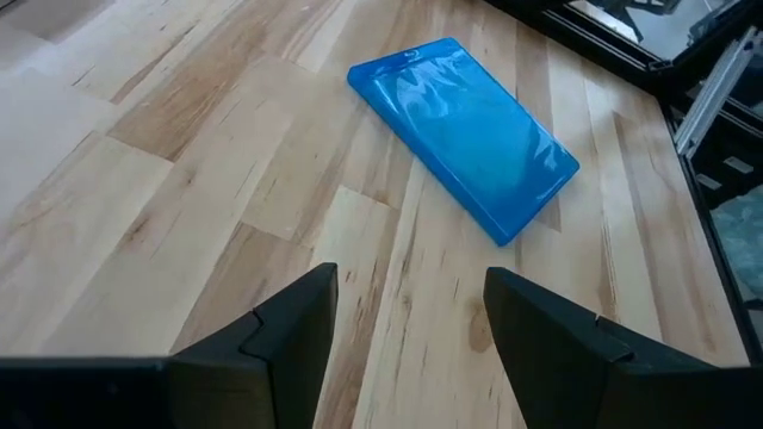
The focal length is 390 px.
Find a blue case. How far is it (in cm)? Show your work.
Pixel: (496, 160)
Opposite edges: (390, 56), (541, 206)
Size in pixels = √((541 − 390)² + (206 − 56)²) = 213 px
True size ≈ 17.1 cm
Distance = focal length × true size / size in pixels = 390 × 17.1 / 213 = 31.3 cm
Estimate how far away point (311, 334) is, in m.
0.076
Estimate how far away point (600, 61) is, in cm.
50.6
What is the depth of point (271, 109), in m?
0.257
